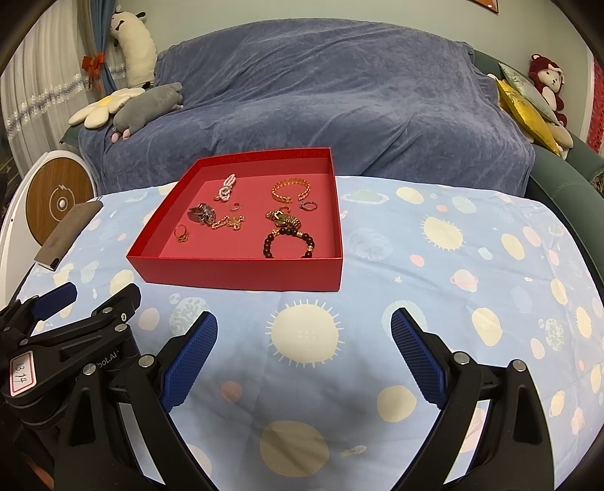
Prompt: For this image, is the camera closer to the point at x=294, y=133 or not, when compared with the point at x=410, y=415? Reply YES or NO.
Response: NO

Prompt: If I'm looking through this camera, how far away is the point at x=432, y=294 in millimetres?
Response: 217 mm

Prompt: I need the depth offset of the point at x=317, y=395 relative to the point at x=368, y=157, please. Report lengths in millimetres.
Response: -570 mm

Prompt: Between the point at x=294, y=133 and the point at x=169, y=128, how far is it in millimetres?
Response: 540 mm

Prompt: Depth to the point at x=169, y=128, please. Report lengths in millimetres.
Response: 765 mm

